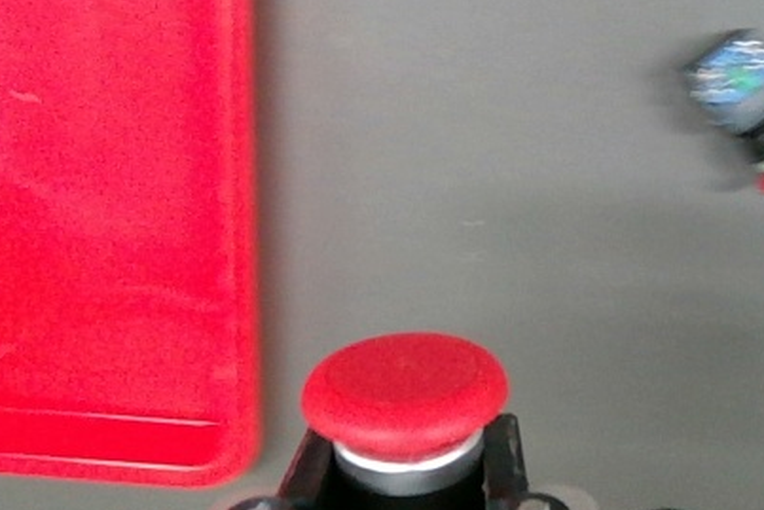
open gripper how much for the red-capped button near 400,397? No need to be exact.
40 mm
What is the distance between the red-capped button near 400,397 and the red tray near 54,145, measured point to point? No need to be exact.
330 mm
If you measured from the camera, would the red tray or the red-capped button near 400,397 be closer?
the red-capped button
